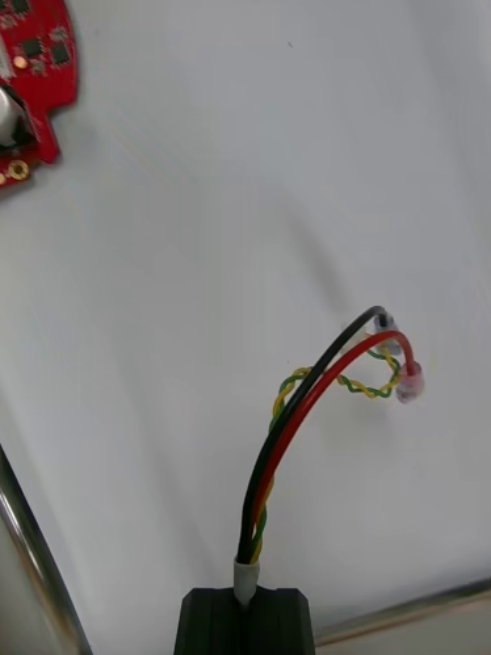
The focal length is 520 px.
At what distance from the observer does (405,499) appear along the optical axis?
0.18 m

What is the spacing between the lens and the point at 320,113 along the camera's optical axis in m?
0.17

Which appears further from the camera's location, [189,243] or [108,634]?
[108,634]

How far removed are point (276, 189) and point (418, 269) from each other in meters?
0.05

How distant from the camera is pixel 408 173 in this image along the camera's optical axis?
0.17m

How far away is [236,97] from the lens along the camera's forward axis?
171 mm

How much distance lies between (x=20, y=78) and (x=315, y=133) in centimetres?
9.7

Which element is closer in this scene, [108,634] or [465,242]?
[465,242]

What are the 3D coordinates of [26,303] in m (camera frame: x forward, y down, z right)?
(0.184, -0.008, -0.078)

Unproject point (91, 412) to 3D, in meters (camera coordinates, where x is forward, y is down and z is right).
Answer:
(0.188, 0.031, -0.056)

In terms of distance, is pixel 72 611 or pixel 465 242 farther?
pixel 72 611

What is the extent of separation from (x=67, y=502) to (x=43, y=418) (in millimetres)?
34

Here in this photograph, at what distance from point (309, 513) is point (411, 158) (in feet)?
0.42

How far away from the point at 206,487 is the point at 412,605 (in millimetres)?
88

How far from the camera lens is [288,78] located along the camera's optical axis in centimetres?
16.9

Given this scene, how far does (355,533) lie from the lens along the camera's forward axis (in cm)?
18.5

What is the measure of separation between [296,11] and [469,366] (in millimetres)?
128

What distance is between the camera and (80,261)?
0.18 m

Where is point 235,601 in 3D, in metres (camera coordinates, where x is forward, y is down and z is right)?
(0.100, 0.054, -0.002)

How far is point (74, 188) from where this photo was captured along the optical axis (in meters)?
0.18

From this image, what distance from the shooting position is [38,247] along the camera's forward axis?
0.595 ft
